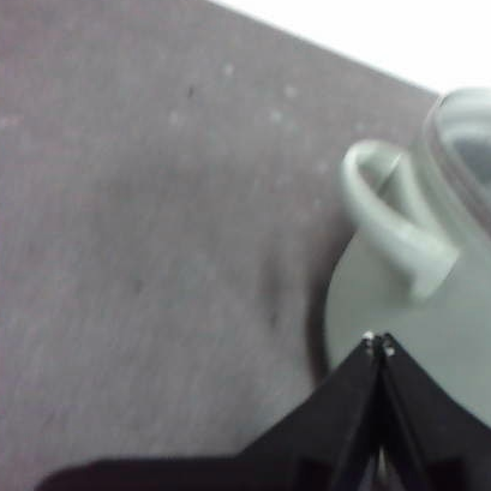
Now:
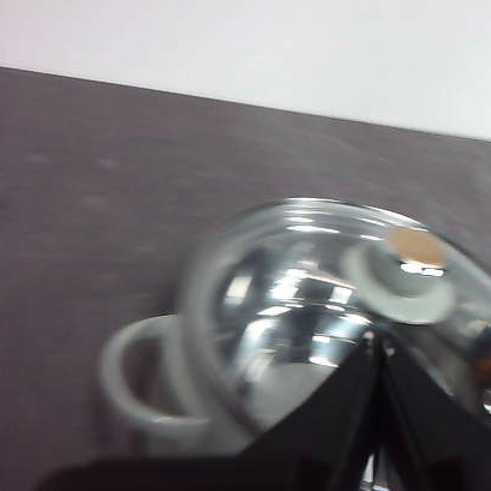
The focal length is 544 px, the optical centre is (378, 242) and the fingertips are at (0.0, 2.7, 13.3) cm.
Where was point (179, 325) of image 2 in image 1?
[410, 158]
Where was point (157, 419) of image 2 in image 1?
[403, 232]
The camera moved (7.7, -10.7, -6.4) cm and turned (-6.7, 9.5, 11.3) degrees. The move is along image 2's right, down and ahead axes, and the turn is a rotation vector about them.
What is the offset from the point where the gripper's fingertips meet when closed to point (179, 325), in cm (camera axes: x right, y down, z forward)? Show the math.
In image 1: (410, 158)
Lens distortion: small
Corrected for the turn = (410, 158) rotated by (6.7, -9.5, -11.3) degrees = (296, 95)
Parallax in y = 95 - 325 = -230 px
Pixels from centre = 95 - 242 = -147 px
Depth = (focal length * move down - pixels from centre * move ahead) / parallax = (544 * (-10.7) - (-147) * (-6.4)) / (-230) = (-5820.8 - 940.8) / (-230) = -6761.6 / (-230) = 29.4 cm
Right of the camera = (x - centre x) * depth / focal length = (179 - 378) * 29.4 / 544 = -10.8 cm
Down from the camera = (y - centre y) * depth / focal length = (325 - 242) * 29.4 / 544 = 4.5 cm
From the fingertips = (right, down, depth) - fingertips = (-10.8, 4.5, 29.4) - (0.0, 2.7, 13.3) = (-10.8, 1.8, 16.1) cm
Would the fingertips close on that exact spot? no
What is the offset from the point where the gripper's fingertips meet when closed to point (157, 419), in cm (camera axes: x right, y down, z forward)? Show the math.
In image 1: (403, 232)
Lens distortion: small
Corrected for the turn = (403, 232) rotated by (6.7, -9.5, -11.3) degrees = (304, 172)
Parallax in y = 172 - 419 = -247 px
Pixels from centre = 172 - 242 = -70 px
Depth = (focal length * move down - pixels from centre * move ahead) / parallax = (544 * (-10.7) - (-70) * (-6.4)) / (-247) = (-5820.8 - 448) / (-247) = -6268.8 / (-247) = 25.4 cm
Right of the camera = (x - centre x) * depth / focal length = (157 - 378) * 25.4 / 544 = -10.3 cm
Down from the camera = (y - centre y) * depth / focal length = (419 - 242) * 25.4 / 544 = 8.3 cm
From the fingertips = (right, down, depth) - fingertips = (-10.3, 8.3, 25.4) - (0.0, 2.7, 13.3) = (-10.3, 5.6, 12.1) cm
Would the fingertips close on that exact spot? no
